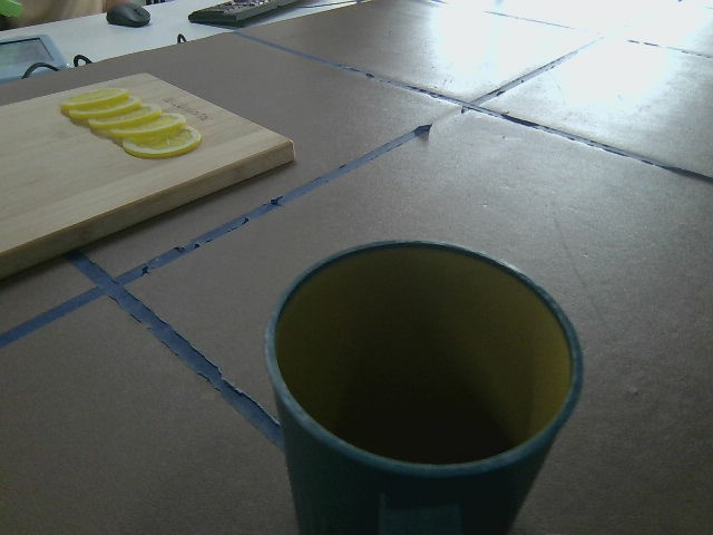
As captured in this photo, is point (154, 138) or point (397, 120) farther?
point (397, 120)

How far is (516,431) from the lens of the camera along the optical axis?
0.172 m

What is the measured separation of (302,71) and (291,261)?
1.214ft

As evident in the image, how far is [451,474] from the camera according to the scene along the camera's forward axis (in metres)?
0.110

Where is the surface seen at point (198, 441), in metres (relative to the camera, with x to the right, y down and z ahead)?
(-0.067, 0.073, 0.220)

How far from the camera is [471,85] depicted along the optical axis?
587 mm

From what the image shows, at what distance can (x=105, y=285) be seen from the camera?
29.8 cm

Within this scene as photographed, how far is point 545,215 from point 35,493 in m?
0.334

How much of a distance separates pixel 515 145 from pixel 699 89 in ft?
1.009

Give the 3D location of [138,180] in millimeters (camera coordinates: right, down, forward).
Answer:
(-153, -64, 364)

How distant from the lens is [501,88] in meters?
0.583

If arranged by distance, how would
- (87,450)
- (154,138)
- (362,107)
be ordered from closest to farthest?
(87,450)
(154,138)
(362,107)

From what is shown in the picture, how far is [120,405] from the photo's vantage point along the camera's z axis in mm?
234

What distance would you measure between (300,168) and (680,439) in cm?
31.0

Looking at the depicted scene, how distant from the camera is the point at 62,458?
21.3 cm

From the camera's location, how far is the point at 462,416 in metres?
0.194

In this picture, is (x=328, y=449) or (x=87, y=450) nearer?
(x=328, y=449)

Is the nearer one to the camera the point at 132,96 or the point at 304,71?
the point at 132,96

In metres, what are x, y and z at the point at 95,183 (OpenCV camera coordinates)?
(-0.182, -0.061, 0.360)

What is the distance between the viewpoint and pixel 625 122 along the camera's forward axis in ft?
1.683

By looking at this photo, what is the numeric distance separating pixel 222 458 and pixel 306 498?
8.3 centimetres

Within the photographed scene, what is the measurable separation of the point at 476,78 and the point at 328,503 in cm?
57.4

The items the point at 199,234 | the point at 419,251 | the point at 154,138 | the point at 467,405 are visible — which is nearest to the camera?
the point at 419,251
